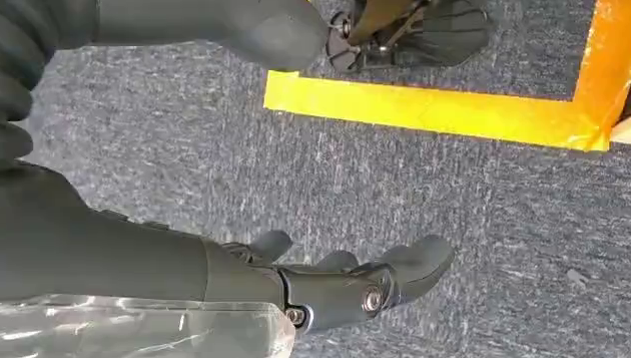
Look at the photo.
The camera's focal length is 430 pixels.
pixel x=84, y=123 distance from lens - 95 centimetres
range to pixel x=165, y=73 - 85 centimetres
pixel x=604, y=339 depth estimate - 53 centimetres
